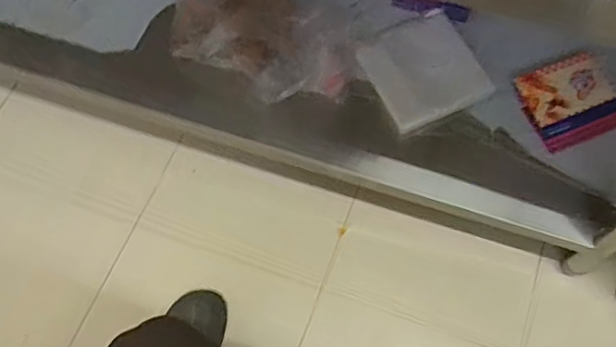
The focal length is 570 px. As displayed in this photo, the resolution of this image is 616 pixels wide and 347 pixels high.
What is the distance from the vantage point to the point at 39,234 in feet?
4.40

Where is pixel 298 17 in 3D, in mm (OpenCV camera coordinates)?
(-17, -296, 1098)

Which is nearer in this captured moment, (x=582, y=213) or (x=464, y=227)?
(x=582, y=213)

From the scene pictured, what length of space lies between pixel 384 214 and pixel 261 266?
27.0 cm

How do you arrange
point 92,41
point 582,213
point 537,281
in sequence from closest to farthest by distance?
point 582,213 < point 537,281 < point 92,41

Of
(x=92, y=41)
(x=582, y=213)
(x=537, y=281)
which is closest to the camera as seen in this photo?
(x=582, y=213)

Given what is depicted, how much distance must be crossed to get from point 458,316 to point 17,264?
0.96 metres

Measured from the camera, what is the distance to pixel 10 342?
132.6cm

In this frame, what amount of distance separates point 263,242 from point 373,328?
284 mm

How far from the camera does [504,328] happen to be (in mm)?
1065

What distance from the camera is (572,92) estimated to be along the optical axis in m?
1.02

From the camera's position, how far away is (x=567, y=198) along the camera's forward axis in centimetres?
99.2

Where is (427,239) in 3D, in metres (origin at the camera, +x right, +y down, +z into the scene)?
(0.242, 0.133, 1.142)

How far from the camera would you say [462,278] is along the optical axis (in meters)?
1.11

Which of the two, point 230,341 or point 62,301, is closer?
point 230,341

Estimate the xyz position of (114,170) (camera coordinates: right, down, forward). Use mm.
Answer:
(-431, -6, 1348)

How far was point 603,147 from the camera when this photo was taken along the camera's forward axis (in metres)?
1.01

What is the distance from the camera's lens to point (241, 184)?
123.8 centimetres

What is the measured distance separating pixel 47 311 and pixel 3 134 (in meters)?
0.40

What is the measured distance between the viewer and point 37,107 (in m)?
1.31

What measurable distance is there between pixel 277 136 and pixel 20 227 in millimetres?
622

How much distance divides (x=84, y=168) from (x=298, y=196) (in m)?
0.49
